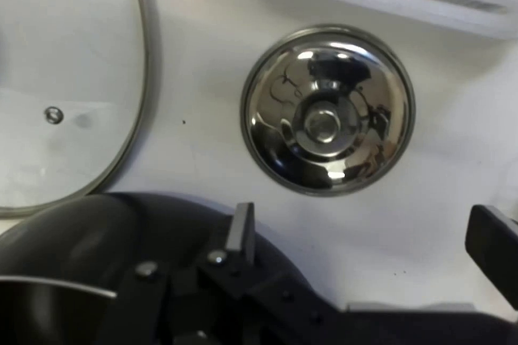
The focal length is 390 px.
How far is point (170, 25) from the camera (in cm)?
21.0
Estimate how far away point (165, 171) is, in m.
0.244
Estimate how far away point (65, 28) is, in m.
0.218
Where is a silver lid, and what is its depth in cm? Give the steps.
Position in the image: (328, 157)
Opposite edges: (240, 110), (415, 110)
Span in the image = 415 − 240 = 175 px
Real span ≈ 9.5 cm
Distance = focal length × real span ÷ span in the image = 390 × 9.5 ÷ 175 = 21.2 cm
